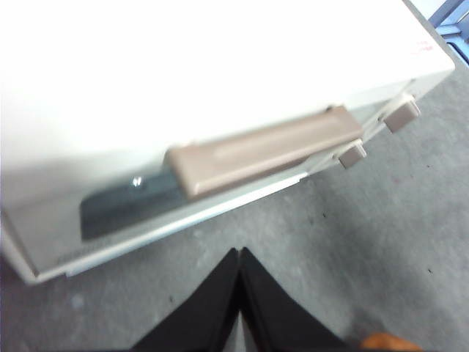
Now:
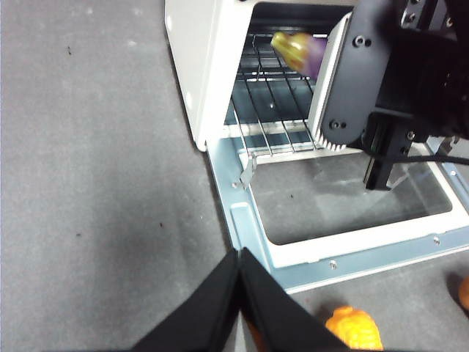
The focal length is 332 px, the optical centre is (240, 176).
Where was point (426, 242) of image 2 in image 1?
hidden
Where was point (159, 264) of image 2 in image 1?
out of view
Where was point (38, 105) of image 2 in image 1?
out of view
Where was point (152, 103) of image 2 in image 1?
out of view
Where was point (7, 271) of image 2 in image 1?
out of view
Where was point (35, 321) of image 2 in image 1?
out of view
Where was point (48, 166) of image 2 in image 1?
out of view
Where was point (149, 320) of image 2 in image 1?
out of view
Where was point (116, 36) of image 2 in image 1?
out of view
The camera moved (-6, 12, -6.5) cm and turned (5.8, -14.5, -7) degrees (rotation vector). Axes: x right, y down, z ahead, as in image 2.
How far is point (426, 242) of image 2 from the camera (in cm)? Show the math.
Match in image 1: hidden, so can't triangulate
Depth ~ 33.5 cm
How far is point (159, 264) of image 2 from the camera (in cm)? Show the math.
Match in image 1: out of view, so can't triangulate
Depth ~ 31.0 cm
